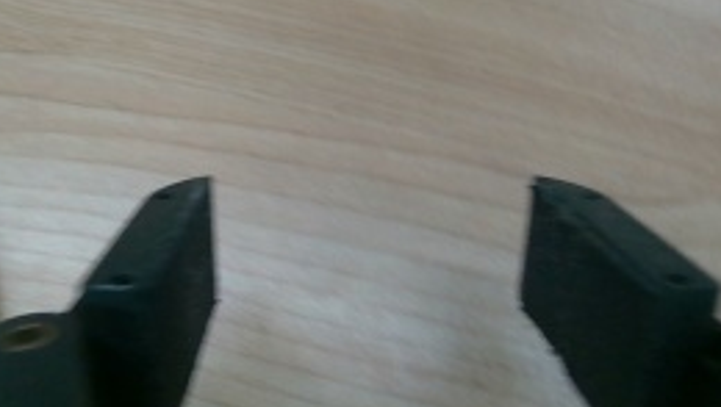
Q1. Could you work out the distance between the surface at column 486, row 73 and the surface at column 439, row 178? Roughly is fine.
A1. About 3 centimetres.

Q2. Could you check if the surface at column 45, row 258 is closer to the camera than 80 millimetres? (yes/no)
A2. No.

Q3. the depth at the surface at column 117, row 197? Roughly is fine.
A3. About 14 centimetres.

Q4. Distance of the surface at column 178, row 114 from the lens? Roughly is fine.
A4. About 15 centimetres.

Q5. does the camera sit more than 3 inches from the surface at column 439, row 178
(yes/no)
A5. Yes.

